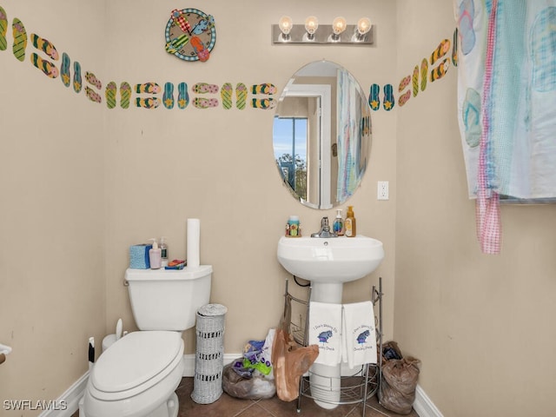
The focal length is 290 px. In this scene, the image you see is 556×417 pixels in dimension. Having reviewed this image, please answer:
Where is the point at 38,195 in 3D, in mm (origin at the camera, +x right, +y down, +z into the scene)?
(-1033, -58, 1247)

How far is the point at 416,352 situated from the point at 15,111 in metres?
2.14

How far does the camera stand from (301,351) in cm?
139

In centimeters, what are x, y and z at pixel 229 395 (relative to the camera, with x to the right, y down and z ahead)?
(-27, 104, 160)

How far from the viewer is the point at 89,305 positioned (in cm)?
160

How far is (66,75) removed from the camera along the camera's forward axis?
4.68ft

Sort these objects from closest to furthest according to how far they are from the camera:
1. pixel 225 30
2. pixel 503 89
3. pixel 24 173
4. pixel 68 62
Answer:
pixel 503 89 → pixel 24 173 → pixel 68 62 → pixel 225 30

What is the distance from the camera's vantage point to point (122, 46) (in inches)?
69.2

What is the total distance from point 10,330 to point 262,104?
160 cm

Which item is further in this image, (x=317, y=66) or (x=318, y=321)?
(x=317, y=66)

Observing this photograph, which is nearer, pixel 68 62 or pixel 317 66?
pixel 68 62

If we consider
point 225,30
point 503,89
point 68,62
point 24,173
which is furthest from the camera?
point 225,30

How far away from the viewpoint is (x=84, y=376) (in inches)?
61.2

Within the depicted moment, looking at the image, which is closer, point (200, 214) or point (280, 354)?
point (280, 354)

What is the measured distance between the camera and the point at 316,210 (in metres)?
1.80

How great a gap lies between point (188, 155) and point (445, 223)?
144 cm

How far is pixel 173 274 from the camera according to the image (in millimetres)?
1558

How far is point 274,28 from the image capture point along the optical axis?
1.78m

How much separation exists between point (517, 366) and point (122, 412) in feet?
4.42

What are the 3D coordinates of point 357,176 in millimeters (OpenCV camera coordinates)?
(498, -199, 1811)

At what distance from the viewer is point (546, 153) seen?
30.2 inches

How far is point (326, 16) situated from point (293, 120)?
2.21 feet

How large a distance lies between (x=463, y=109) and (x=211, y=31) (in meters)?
1.48
